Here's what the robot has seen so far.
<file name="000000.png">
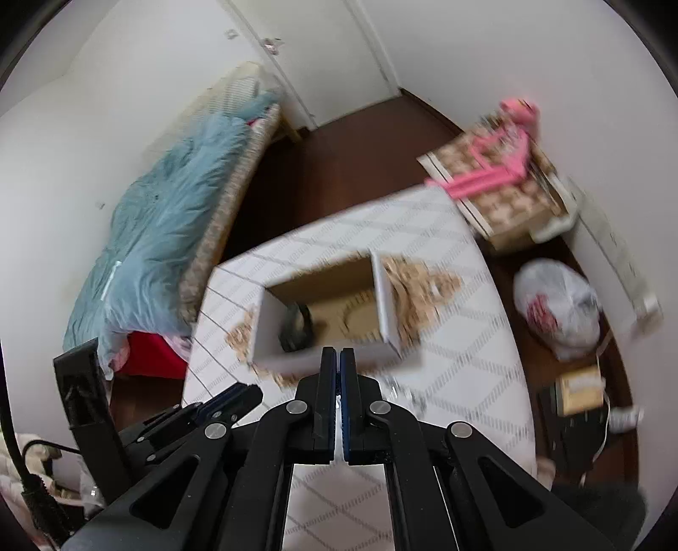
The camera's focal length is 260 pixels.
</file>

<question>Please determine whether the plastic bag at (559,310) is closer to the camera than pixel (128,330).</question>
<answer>Yes.</answer>
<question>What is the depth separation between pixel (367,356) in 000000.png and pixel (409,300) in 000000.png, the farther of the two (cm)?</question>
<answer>Approximately 5.2 cm.</answer>
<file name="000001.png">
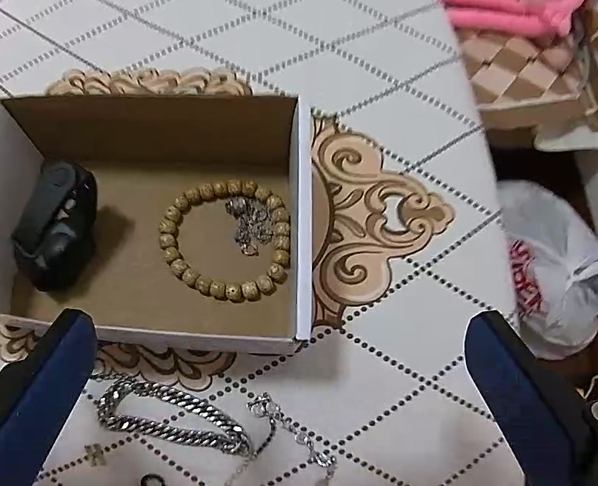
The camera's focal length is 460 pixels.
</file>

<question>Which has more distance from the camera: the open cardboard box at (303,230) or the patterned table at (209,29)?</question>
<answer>The patterned table.</answer>
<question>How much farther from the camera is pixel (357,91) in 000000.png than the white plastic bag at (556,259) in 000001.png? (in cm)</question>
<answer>130.5 cm.</answer>
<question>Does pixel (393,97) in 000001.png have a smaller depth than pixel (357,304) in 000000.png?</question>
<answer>Yes.</answer>
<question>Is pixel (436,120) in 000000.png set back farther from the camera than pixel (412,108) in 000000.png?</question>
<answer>No.</answer>
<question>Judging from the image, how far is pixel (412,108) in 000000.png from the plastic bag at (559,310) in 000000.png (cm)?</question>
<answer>Approximately 190.7 cm.</answer>
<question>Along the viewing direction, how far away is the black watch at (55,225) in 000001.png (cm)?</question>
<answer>Approximately 21.7 cm.</answer>
